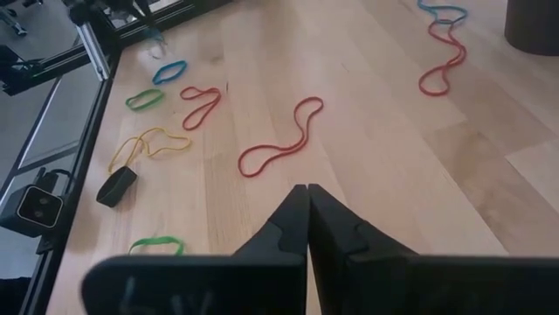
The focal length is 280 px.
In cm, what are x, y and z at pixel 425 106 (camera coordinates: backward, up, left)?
(-30.1, 5.3, -15.8)

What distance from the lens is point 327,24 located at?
44.6cm

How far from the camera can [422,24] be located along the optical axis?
0.381 meters

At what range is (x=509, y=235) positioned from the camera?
0.210 m

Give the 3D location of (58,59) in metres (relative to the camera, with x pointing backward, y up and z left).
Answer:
(-0.641, 0.220, 0.497)

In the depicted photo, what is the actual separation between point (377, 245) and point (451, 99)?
11.62 inches

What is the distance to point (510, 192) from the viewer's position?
228 mm

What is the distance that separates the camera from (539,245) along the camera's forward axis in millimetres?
202

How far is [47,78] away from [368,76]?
706mm

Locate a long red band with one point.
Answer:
[301, 142]

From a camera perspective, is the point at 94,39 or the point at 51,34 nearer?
the point at 94,39

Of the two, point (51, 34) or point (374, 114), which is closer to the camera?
point (374, 114)

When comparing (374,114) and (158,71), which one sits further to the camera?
(158,71)

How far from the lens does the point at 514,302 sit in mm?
35

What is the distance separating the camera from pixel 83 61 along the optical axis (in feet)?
2.026

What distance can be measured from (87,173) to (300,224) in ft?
1.424

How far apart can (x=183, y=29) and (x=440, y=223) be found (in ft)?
1.930

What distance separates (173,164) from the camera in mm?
364
